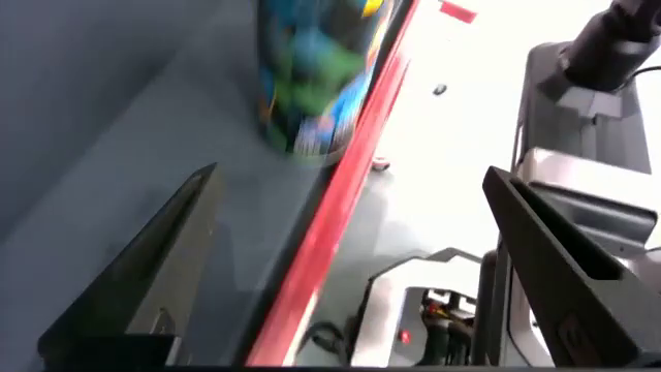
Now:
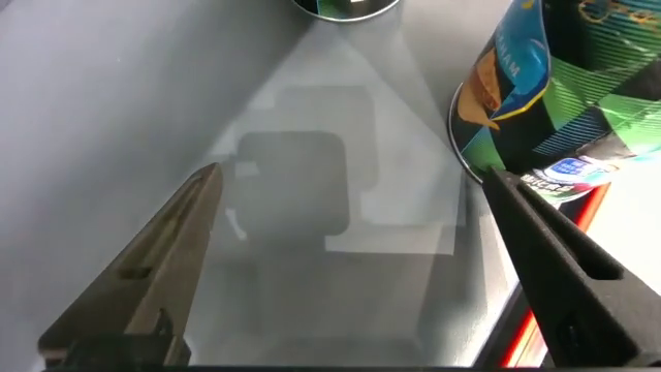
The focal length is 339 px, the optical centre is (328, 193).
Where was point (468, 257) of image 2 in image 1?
[278, 184]
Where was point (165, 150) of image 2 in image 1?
[59, 146]
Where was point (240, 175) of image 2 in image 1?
[122, 156]
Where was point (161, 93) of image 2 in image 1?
[52, 109]
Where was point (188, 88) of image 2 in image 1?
[75, 104]
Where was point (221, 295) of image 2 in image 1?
[113, 232]
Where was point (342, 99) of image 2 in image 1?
[193, 104]
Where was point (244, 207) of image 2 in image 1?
[126, 175]
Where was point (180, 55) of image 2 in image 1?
[66, 83]
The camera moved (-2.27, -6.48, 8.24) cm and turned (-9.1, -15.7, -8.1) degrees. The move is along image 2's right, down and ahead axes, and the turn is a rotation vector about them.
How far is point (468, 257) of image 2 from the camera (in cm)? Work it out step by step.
Same point in image 1: (278, 184)
Lens distortion: small
Corrected for the turn = (278, 184) rotated by (9.1, 15.7, 8.1) degrees = (377, 129)
Disparity in y = 129 - 257 = -128 px
Pixels from centre = 129 - 193 = -64 px
Depth = (focal length * move down - pixels from centre * move ahead) / disparity = (339 * (-6.48) - (-64) * 8.24) / (-128) = (-2196.72 - (-527.36)) / (-128) = -1669.36 / (-128) = 13.0 cm
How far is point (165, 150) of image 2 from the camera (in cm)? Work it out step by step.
Same point in image 1: (59, 146)
Lens distortion: small
Corrected for the turn = (59, 146) rotated by (9.1, 15.7, 8.1) degrees = (190, 73)
Disparity in y = 73 - 150 = -77 px
Pixels from centre = 73 - 193 = -120 px
Depth = (focal length * move down - pixels from centre * move ahead) / disparity = (339 * (-6.48) - (-120) * 8.24) / (-77) = (-2196.72 - (-988.8)) / (-77) = -1207.92 / (-77) = 15.7 cm
